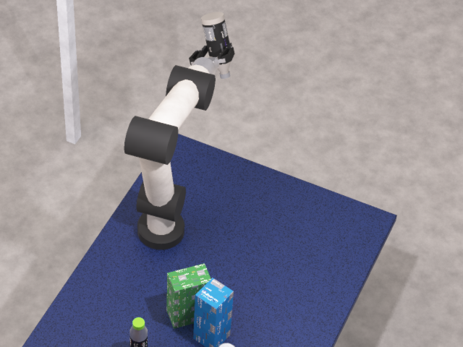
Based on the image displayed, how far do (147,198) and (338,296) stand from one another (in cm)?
58.3

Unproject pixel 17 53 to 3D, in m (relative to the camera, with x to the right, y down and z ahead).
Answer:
(-0.806, -0.451, 5.018)

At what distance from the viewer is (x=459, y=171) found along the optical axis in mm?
4730

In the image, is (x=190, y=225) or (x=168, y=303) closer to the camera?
(x=168, y=303)

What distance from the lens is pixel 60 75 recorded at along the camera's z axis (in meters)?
4.953

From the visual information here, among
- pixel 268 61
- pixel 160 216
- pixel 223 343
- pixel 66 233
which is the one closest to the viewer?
pixel 223 343

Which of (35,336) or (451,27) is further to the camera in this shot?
(451,27)

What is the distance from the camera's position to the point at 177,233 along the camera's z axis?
3.677 meters

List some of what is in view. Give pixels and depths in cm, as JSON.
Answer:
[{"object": "box", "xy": [184, 293], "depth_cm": 340.8}]

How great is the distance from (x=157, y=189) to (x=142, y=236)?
0.242 metres

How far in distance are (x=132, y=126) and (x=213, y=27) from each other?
0.618 metres

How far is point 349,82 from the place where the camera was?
4.998m

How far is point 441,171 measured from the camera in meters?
4.726

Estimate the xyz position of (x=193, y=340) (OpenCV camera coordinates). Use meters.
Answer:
(-0.100, 0.437, 3.490)

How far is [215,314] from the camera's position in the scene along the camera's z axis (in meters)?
3.342

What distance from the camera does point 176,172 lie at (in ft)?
12.695

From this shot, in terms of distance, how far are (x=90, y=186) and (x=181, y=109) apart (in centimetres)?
124.9

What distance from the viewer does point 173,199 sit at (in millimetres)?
3560
